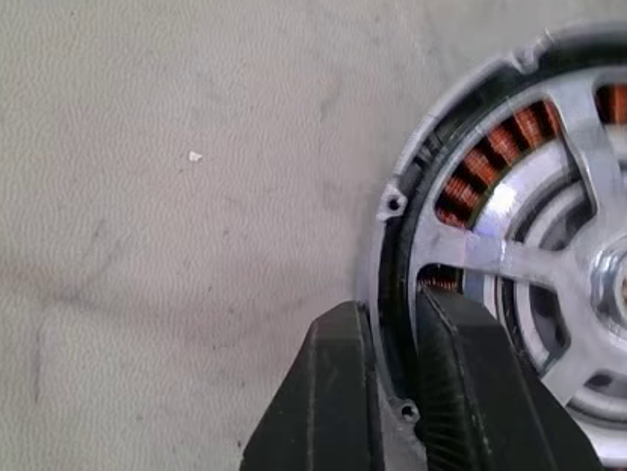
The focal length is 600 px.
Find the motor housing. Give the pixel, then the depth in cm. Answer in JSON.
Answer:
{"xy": [600, 290], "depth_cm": 10.0}

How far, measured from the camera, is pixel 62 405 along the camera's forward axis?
99mm

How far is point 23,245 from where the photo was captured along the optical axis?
0.103 meters

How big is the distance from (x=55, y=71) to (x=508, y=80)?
8.2 cm

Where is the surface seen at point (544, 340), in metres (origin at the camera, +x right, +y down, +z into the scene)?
(0.040, 0.018, 0.102)

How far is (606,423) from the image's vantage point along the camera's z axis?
0.334 ft

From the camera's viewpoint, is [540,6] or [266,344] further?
[540,6]

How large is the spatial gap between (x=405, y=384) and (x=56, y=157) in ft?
0.237

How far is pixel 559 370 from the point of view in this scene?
0.326ft

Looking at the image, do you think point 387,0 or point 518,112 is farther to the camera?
point 387,0

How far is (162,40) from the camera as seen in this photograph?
0.117m

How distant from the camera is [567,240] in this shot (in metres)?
0.104

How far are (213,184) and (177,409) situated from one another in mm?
41

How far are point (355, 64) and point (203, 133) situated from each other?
36 millimetres

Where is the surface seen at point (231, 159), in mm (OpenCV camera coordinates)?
(-15, -14, 115)

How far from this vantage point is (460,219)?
0.107 m

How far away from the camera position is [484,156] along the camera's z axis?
106 millimetres
